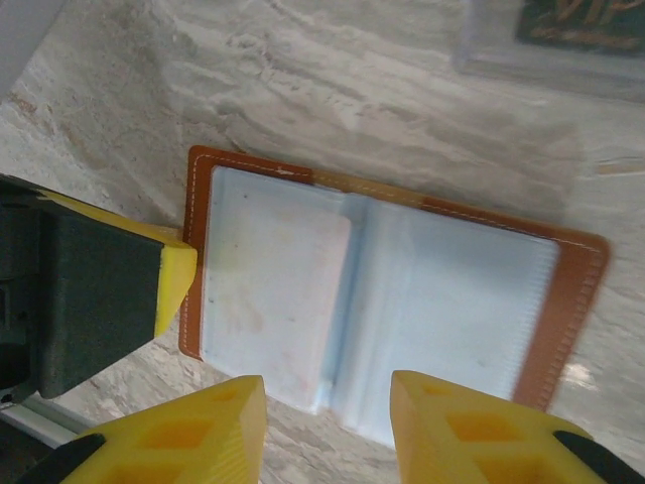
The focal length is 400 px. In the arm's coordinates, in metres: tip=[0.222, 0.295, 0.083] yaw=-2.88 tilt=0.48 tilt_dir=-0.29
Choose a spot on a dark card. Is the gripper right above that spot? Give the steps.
Dark card: at (588, 25)
Where the gripper would land: (386, 313)
Offset right in the image: about 0.055 m
Offset up in the image: about 0.091 m
Image right, in the arm's axes = (cos(yaw), sin(yaw)) = (cos(-2.88), sin(-2.88)) = (-0.966, -0.259)
Image up, in the arm's axes = (-sin(yaw), cos(yaw)) = (0.259, -0.966)
Move = offset right * image right + offset up * image up = 0.055 * (-0.966, -0.259) + 0.091 * (0.259, -0.966) = (-0.030, -0.102) m
Target = tip + move = (0.222, 0.295) + (-0.030, -0.102) = (0.192, 0.193) m
Length of the move = sqrt((-0.030)^2 + (-0.102)^2) = 0.106 m
Lined up (within 0.02 m)? 0.106 >= 0.02, so no
